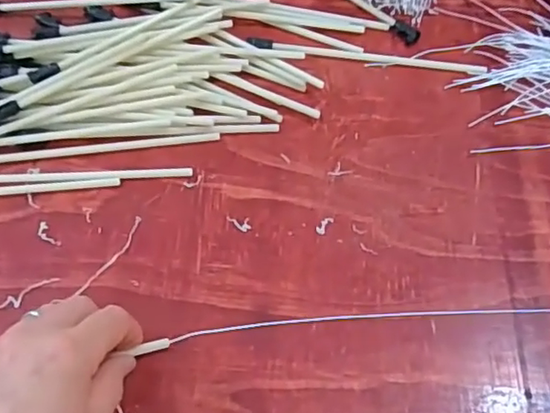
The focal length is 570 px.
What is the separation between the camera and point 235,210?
0.413 meters

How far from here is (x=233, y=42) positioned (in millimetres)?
480

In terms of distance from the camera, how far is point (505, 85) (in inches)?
18.15

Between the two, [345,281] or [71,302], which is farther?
[345,281]

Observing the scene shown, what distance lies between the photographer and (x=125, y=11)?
0.505 meters

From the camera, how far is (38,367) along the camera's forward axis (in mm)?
276

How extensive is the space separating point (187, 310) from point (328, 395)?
0.105 meters

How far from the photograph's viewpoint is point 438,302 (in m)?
0.375

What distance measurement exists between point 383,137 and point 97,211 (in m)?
0.221

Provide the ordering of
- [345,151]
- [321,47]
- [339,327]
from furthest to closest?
[321,47] → [345,151] → [339,327]

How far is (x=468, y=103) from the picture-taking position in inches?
17.91

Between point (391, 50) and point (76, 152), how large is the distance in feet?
0.889

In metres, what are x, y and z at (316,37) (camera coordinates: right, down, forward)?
(0.036, -0.144, 0.490)

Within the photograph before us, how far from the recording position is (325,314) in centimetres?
37.5

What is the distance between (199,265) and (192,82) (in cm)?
15.3

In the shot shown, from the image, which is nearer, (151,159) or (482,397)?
(482,397)

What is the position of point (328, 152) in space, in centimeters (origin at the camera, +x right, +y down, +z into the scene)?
(4.1, -4.1, 43.7)

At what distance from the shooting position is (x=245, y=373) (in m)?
0.358

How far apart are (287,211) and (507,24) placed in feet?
0.834

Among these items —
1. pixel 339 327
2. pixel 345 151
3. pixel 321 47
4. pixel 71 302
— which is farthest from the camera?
pixel 321 47

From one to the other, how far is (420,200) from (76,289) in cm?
24.7

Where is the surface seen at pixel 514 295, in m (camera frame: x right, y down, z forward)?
(0.157, 0.058, 0.376)

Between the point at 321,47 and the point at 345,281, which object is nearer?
the point at 345,281
